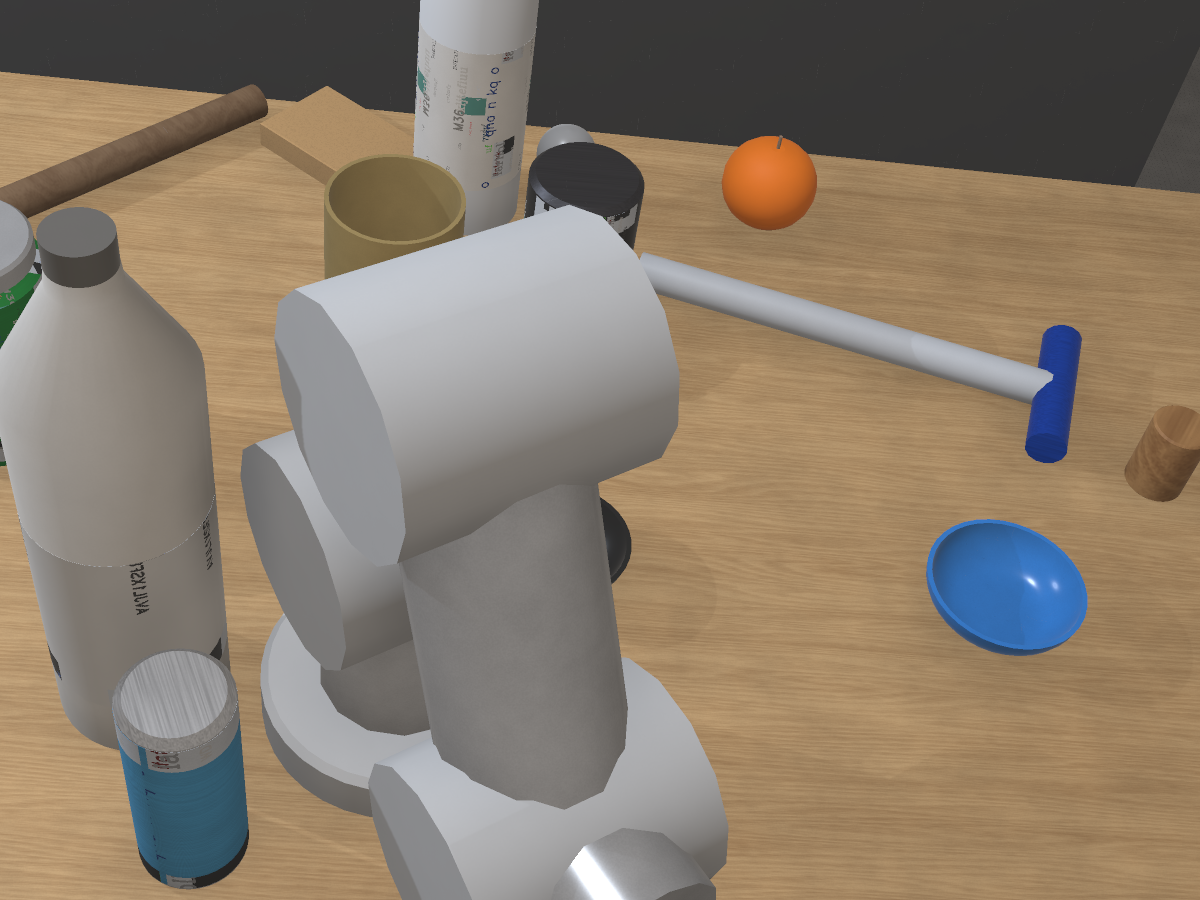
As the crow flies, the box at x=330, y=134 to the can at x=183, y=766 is 58.7 cm.
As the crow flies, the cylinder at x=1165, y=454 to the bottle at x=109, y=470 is 65.4 cm.
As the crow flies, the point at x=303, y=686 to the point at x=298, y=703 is 1.0 cm.
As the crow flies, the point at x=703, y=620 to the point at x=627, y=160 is 30.5 cm.
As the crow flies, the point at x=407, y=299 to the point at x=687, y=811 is 25.4 cm.
